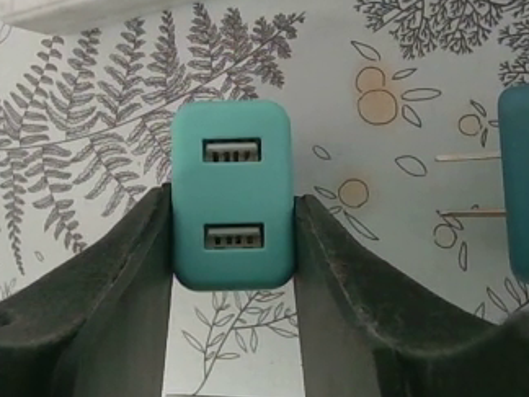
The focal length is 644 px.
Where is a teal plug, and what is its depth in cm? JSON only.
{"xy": [232, 170], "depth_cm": 13.5}
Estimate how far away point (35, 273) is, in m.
0.242
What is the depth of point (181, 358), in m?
0.204
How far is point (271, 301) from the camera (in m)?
0.188
